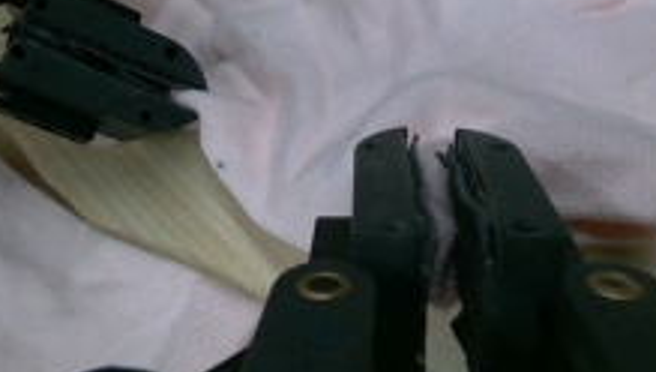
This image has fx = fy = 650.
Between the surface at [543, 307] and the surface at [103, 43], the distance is 0.11 m.
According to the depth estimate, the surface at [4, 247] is 0.16 m from the camera.
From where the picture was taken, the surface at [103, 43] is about 0.14 m away.
